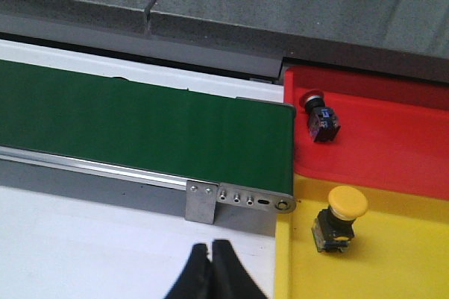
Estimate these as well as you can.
The horizontal offset in the image from the tool tip to the yellow button at column 348, row 203 is 0.131 metres right.
The horizontal offset in the image from the tool tip to the yellow-capped btn at column 332, row 229 is 0.123 metres right.
To be level with the yellow button at column 348, row 203, the gripper must still advance 0.226 metres.
The yellow-capped btn at column 332, row 229 lies ahead of the gripper tips, along the gripper axis, by 0.237 metres.
